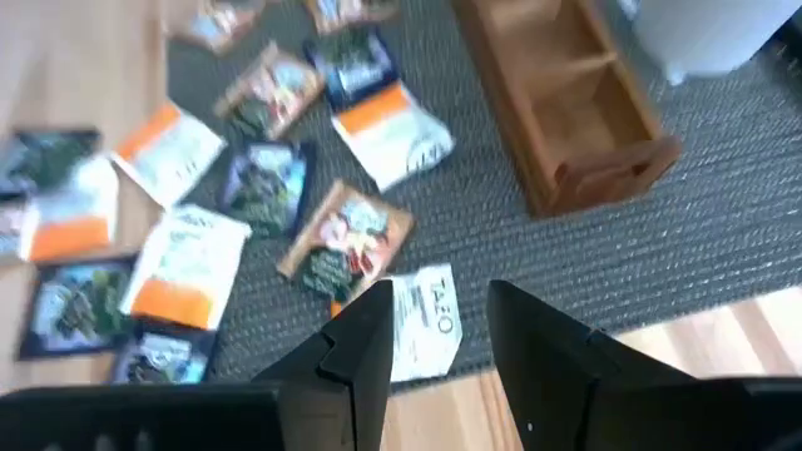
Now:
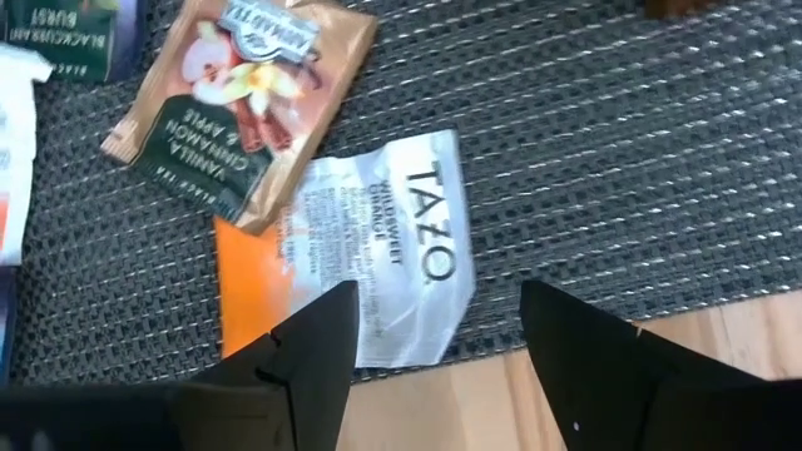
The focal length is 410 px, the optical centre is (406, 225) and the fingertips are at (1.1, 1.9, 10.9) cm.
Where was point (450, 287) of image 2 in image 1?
[450, 336]
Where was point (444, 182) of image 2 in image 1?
[446, 287]
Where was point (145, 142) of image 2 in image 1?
[299, 266]
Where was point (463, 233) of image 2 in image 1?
[456, 311]
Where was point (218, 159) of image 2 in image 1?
[337, 275]
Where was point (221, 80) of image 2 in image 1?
[340, 239]
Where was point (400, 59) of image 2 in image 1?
[425, 232]
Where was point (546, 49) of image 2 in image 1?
[491, 229]
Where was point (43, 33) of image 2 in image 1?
[249, 214]
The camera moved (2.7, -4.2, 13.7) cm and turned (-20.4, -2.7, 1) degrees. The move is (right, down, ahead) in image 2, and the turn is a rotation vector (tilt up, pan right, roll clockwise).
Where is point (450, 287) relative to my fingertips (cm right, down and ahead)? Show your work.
Match in image 1: (450, 336)
Lens distortion: small
Corrected for the turn = (450, 336) rotated by (20.4, 2.7, -1) degrees = (469, 187)
Parallax in y = 187 - 287 = -100 px
Pixels from centre = 187 - 225 = -38 px
Depth = (focal length · move down - pixels from centre · move ahead) / parallax = (410 · (-4.2) - (-38) · 13.7) / (-100) = (-1722 - (-520.6)) / (-100) = -1201.4 / (-100) = 12.0 cm
Right of the camera = (x - centre x) · depth / focal length = (450 - 406) · 12.0 / 410 = 1.3 cm
Down from the camera = (y - centre y) · depth / focal length = (287 - 225) · 12.0 / 410 = 1.8 cm
Offset = (right, down, depth) - fingertips = (1.3, 1.8, 12.0) - (1.1, 1.9, 10.9) = (0.2, -0.1, 1.1) cm
Between the fingers? maybe
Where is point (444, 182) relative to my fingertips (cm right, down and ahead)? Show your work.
Match in image 1: (446, 287)
Lens distortion: small
Corrected for the turn = (446, 287) rotated by (20.4, 2.7, -1) degrees = (466, 138)
Parallax in y = 138 - 182 = -44 px
Pixels from centre = 138 - 225 = -87 px
Depth = (focal length · move down - pixels from centre · move ahead) / parallax = (410 · (-4.2) - (-87) · 13.7) / (-44) = (-1722 - (-1191.9)) / (-44) = -530.1 / (-44) = 12.0 cm
Right of the camera = (x - centre x) · depth / focal length = (444 - 406) · 12.0 / 410 = 1.1 cm
Down from the camera = (y - centre y) · depth / focal length = (182 - 225) · 12.0 / 410 = -1.3 cm
Offset = (right, down, depth) - fingertips = (1.1, -1.3, 12.0) - (1.1, 1.9, 10.9) = (0.0, -3.2, 1.1) cm
Between the fingers? no
